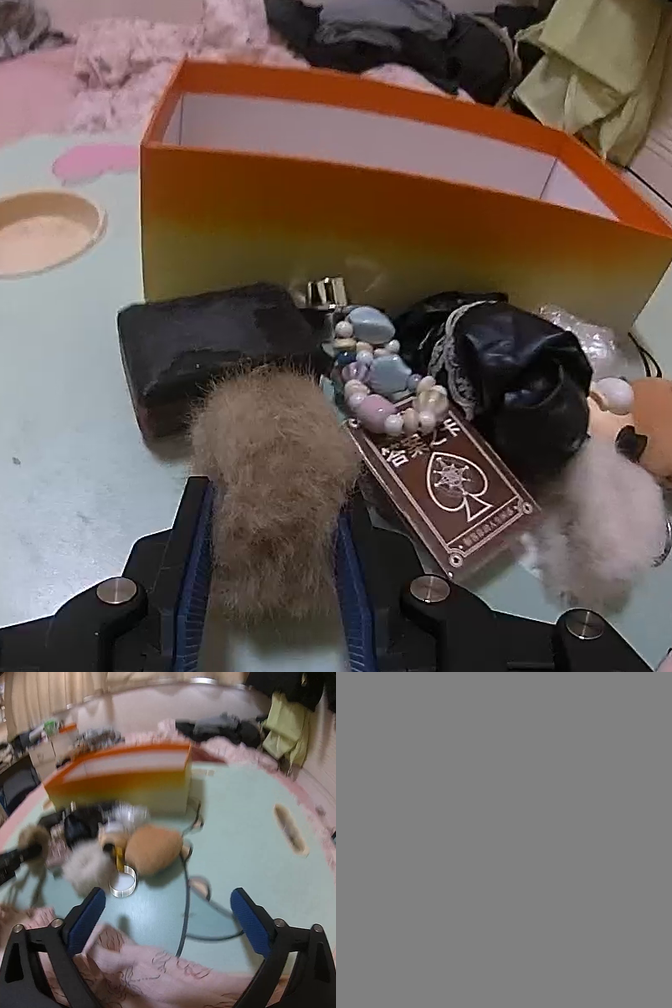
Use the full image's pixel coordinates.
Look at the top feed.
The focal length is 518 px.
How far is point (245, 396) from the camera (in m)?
0.13
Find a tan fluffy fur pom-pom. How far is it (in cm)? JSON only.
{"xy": [272, 469], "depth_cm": 11.7}
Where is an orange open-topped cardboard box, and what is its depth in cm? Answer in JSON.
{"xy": [356, 210], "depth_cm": 16.5}
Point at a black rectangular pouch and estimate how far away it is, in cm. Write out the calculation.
Location: (213, 344)
Opposite edges: (126, 383), (299, 309)
Apparent size = √((299 - 126)² + (383 - 309)²) = 188 px
Real size ≈ 5.9 cm
Distance from the camera = focal length · real size / apparent size = 518 · 5.9 / 188 = 16.3 cm
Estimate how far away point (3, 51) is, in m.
0.99
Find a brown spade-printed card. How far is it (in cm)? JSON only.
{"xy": [448, 486], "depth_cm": 13.3}
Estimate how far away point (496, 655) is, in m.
0.06
